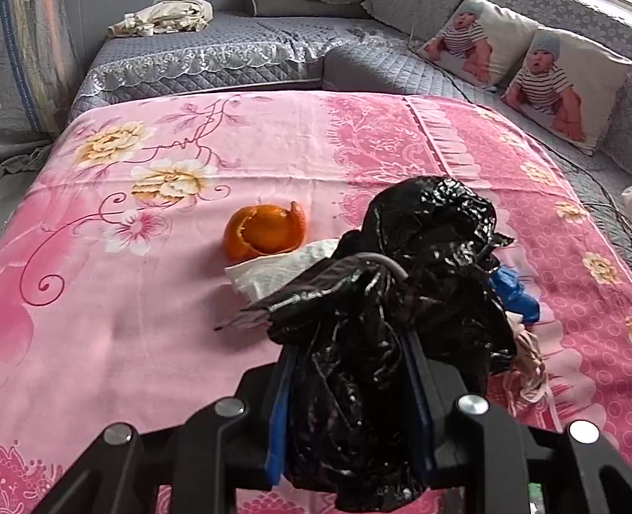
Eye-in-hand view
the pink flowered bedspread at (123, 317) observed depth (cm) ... 26
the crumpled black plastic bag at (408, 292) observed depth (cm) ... 11
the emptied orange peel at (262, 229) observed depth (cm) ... 30
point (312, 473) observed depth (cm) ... 9
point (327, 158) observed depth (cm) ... 42
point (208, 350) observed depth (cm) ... 25
